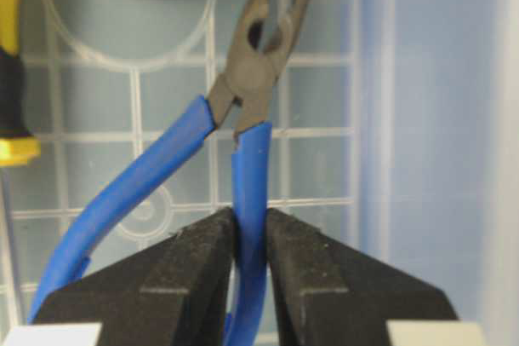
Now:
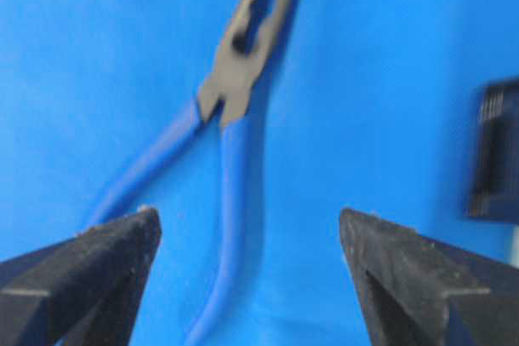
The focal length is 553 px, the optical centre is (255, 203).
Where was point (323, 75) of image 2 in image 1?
out of view
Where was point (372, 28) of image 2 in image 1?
out of view
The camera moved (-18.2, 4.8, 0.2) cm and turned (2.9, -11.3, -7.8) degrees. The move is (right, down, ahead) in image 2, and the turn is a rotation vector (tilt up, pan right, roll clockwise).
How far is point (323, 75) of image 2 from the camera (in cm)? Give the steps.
In image 1: out of view, so can't triangulate
Depth by eye ≈ 21.0 cm
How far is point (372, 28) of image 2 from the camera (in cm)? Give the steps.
In image 1: out of view, so can't triangulate
Depth by eye ≈ 20.7 cm
